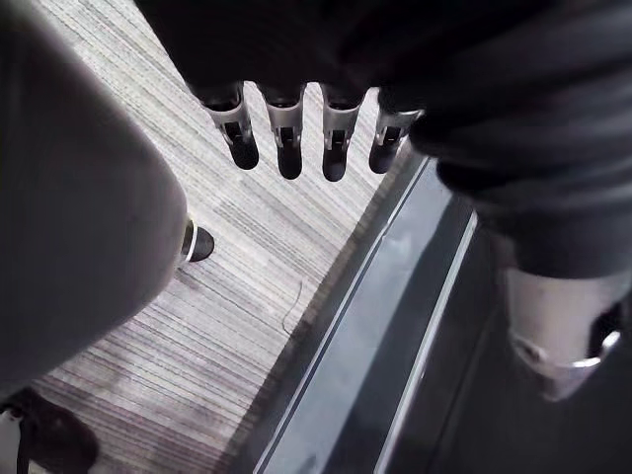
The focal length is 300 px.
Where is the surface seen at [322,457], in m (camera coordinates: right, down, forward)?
(-0.003, 0.323, 0.460)

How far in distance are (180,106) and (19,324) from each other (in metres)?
0.49

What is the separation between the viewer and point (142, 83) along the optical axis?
497 mm

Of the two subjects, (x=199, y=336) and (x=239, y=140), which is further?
(x=199, y=336)

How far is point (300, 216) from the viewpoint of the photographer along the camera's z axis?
621mm

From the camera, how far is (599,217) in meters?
0.06

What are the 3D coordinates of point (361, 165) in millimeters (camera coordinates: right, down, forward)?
(87, -187, 697)

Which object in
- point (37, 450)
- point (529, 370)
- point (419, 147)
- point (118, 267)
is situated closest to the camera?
point (419, 147)

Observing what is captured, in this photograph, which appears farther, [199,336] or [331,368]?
[199,336]

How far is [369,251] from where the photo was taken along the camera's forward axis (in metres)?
0.54

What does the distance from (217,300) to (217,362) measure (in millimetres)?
109

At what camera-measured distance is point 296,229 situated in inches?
24.27

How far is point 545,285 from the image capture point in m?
0.08

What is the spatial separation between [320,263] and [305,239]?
0.198ft

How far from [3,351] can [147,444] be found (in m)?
0.45

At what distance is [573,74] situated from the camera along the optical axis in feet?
0.15

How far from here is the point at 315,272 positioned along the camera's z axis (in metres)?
0.63

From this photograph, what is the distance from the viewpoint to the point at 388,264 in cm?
54.6

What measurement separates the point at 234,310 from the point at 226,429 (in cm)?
20.6

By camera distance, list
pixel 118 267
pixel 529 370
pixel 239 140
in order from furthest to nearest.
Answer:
pixel 118 267, pixel 239 140, pixel 529 370

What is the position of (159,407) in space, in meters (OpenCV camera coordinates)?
(-0.266, 0.260, 0.486)

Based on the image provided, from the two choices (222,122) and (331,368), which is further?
(331,368)

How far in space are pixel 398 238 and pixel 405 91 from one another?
0.51m
